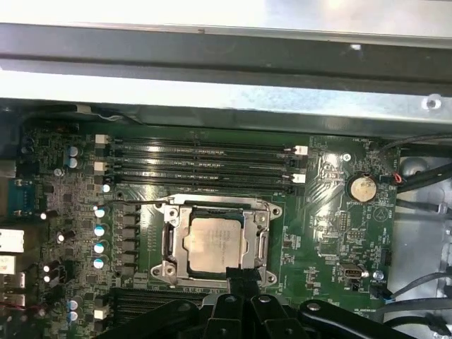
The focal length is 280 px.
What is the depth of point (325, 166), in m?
0.224
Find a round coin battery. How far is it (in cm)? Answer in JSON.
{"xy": [361, 188], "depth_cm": 21.9}
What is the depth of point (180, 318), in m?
0.104
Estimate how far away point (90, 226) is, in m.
0.228
